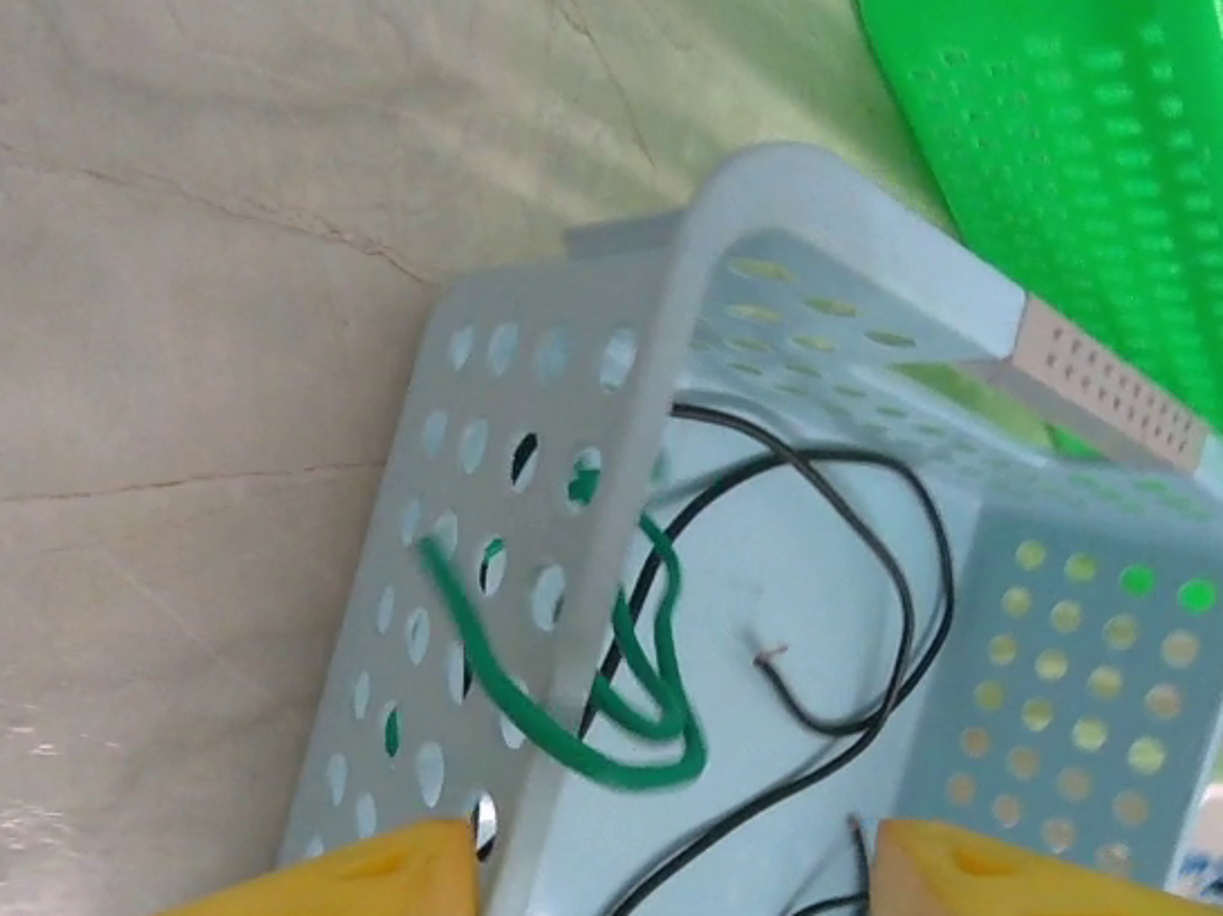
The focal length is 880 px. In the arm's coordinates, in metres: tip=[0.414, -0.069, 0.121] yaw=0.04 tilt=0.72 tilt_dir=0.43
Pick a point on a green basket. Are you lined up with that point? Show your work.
Green basket: pixel (1177, 164)
Going straight down, the gripper lands at: (353, 644)
Error right in the picture ≈ 0.129 m
Error up in the picture ≈ 0.087 m
Picture right, in the arm's axes = (cos(yaw), sin(yaw)) = (cos(0.04), sin(0.04)) = (0.999, 0.040)
Picture up, in the arm's axes = (-sin(yaw), cos(yaw)) = (-0.040, 0.999)
Move = error right × picture right + error up × picture up = 0.129 × (0.999, 0.040) + 0.087 × (-0.040, 0.999) = (0.125, 0.092) m
Goal = tip + move = (0.414, -0.069) + (0.125, 0.092) = (0.539, 0.023) m
Distance to move = √(0.125² + 0.092²) = 0.155 m
Lined up (within 0.02 m)? 0.155 ≥ 0.02, so no
